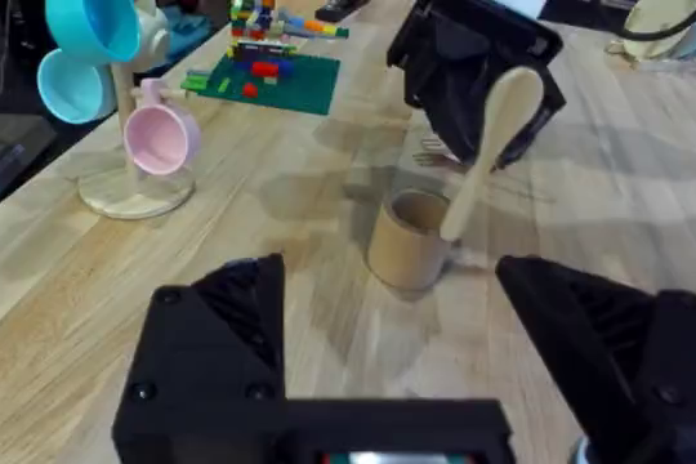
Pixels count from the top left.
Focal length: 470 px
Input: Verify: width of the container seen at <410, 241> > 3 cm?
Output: Yes.
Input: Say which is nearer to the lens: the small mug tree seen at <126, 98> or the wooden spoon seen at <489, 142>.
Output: The wooden spoon.
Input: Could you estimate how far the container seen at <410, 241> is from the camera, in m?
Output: ~0.335 m.
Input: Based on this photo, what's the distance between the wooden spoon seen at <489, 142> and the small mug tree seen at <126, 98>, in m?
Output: ~0.266 m.
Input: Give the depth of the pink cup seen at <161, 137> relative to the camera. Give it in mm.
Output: ~379 mm.
